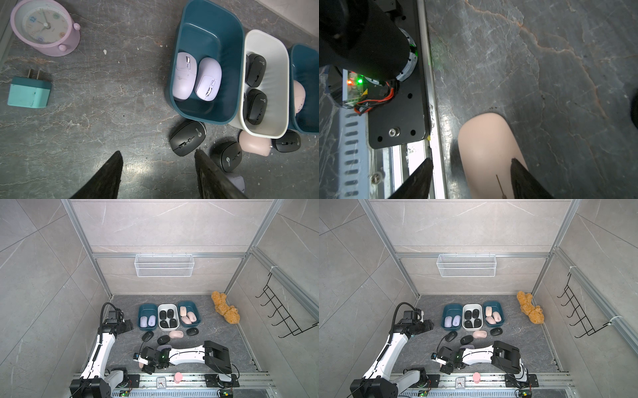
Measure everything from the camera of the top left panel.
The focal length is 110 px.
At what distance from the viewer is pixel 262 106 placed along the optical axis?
0.310m

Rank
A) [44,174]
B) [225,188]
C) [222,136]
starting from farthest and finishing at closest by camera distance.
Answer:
[222,136]
[44,174]
[225,188]

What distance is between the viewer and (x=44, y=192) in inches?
7.79

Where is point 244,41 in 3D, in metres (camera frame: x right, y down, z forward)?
(0.202, -0.120, 0.264)

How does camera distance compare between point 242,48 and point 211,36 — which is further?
point 211,36

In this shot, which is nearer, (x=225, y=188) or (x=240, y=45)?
(x=225, y=188)

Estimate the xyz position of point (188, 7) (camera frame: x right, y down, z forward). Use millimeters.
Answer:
(64, -178, 243)

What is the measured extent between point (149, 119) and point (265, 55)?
389 millimetres

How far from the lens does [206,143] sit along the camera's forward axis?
0.293 meters

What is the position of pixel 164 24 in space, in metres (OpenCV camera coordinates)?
(0.013, -0.169, 0.284)

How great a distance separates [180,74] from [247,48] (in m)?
0.253

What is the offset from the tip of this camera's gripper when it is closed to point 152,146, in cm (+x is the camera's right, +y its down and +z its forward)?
(-1.4, 6.0, 15.9)

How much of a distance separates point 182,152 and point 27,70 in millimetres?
343

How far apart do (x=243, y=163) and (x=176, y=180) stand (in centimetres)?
21.0

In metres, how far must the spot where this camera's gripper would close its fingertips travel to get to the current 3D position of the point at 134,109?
0.165

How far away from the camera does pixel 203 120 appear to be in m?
0.218

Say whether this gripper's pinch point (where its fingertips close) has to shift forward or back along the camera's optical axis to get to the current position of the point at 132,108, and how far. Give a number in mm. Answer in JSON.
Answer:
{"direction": "forward", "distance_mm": 153}

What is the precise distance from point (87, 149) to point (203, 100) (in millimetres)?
282

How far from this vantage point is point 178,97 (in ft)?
0.838

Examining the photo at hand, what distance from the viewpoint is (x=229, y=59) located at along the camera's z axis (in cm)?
28.6

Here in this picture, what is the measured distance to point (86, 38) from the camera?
0.234 meters

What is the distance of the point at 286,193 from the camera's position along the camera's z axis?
0.356m

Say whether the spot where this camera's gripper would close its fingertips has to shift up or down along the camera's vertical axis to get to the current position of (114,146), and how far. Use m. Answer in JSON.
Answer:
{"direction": "down", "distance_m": 0.050}

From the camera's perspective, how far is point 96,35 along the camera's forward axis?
240 millimetres

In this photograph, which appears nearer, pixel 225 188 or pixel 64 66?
pixel 225 188

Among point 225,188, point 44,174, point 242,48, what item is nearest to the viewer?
point 225,188

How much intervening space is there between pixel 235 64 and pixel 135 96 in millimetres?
246
